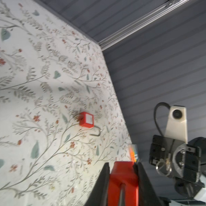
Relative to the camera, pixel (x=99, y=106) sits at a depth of nineteen inches.
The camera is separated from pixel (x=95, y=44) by twenty-five inches.
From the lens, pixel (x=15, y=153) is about nine inches away.
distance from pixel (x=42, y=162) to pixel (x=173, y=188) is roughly thirty-one inches
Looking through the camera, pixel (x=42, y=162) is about ten inches away.
